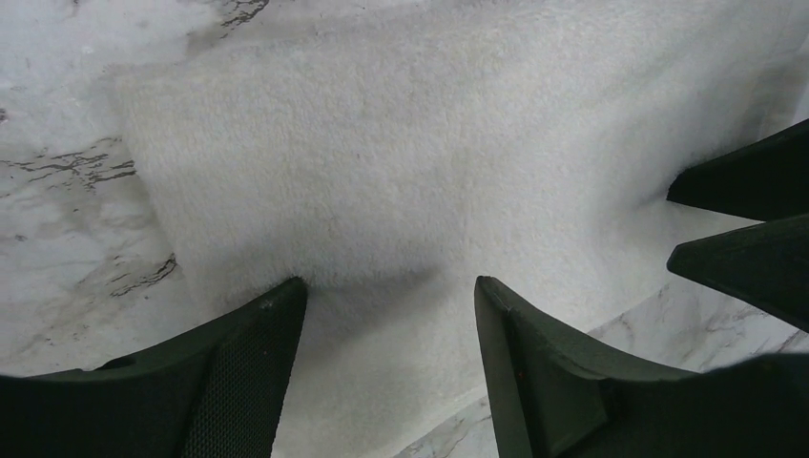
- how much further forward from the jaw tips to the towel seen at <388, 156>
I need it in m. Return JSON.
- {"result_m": 0.036}
